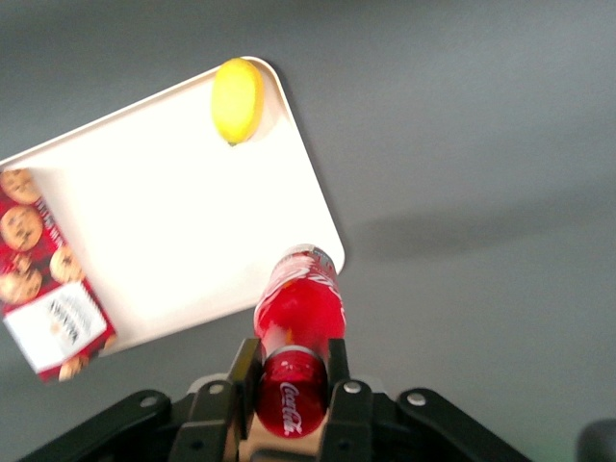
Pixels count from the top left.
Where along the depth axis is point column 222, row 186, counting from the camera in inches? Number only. 17
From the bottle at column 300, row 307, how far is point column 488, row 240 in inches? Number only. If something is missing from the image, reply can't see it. 13
